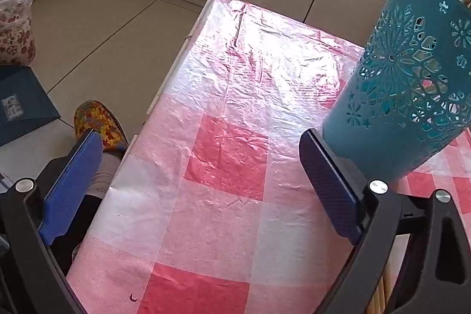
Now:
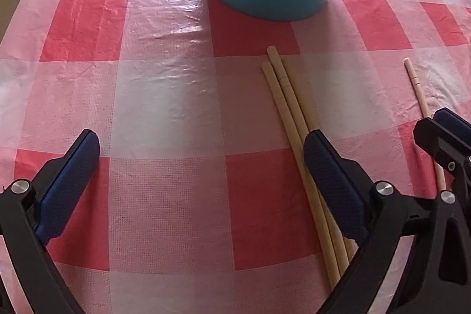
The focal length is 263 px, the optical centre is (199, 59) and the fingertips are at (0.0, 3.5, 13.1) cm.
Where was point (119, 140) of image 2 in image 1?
[258, 270]
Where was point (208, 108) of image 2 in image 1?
[321, 252]
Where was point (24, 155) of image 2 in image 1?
[164, 270]
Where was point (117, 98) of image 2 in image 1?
[259, 235]
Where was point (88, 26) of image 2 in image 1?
[233, 158]
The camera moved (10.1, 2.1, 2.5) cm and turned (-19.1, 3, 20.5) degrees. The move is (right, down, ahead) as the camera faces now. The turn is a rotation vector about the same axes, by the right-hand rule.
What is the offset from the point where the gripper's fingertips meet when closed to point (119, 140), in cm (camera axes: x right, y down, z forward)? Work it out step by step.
Match in image 1: (258, 270)
Lens distortion: too large to triangulate
Depth ≈ 12.2 cm
Right of the camera ≈ -4.0 cm
Down from the camera ≈ 4.1 cm
From the fingertips = (right, down, depth) − fingertips = (-4.0, 4.1, 12.2) − (0.0, 3.5, 13.1) = (-4.0, 0.6, -0.9) cm
Between the fingers? maybe
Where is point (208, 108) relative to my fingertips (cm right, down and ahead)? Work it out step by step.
Match in image 1: (321, 252)
Lens distortion: too large to triangulate
Depth ≈ 13.5 cm
Right of the camera = (x − centre x) × depth / focal length = (208 − 199) × 13.5 / 263 = 0.5 cm
Down from the camera = (y − centre y) × depth / focal length = (108 − 59) × 13.5 / 263 = 2.5 cm
From the fingertips = (right, down, depth) − fingertips = (0.5, 2.5, 13.5) − (0.0, 3.5, 13.1) = (0.5, -1.0, 0.4) cm
Between the fingers? maybe
